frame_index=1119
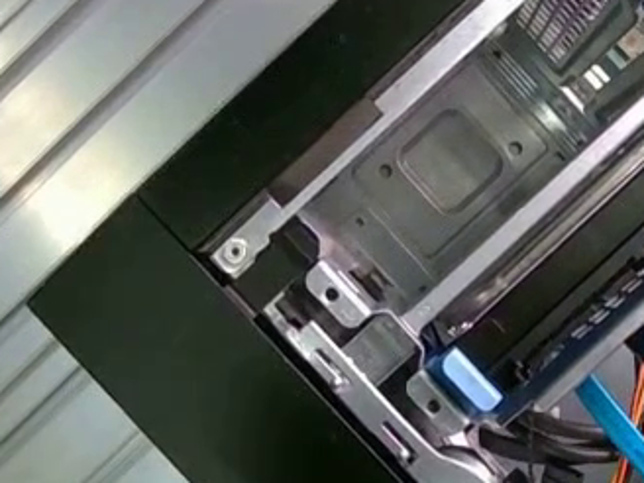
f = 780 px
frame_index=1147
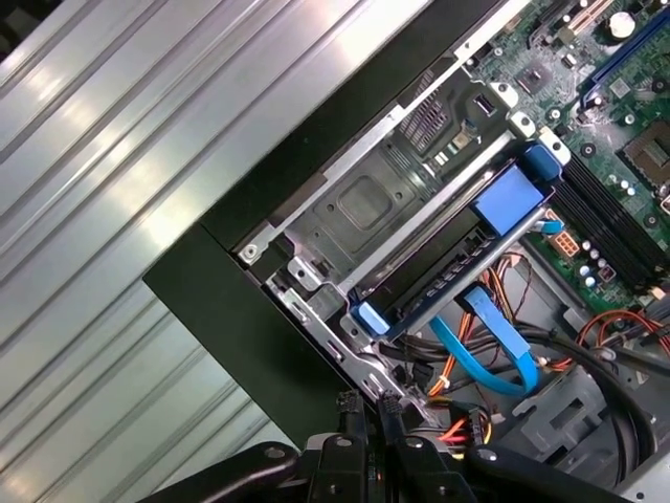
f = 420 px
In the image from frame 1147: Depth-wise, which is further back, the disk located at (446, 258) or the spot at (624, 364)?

The spot at (624, 364).

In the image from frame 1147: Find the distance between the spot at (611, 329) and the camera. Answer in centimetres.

About 32.7 centimeters.

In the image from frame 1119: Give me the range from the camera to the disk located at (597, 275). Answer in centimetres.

About 18.2 centimeters.

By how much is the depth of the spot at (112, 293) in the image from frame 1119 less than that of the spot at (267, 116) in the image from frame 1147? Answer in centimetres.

17.0 centimeters.

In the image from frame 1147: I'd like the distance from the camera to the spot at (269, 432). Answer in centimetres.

About 34.9 centimeters.

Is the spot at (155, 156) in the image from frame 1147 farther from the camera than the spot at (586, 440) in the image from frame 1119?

Yep.

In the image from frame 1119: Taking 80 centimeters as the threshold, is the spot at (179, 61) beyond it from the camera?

Nope.

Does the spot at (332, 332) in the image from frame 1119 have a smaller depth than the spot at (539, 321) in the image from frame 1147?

Yep.

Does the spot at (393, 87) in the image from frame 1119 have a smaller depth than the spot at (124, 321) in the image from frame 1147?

Yep.

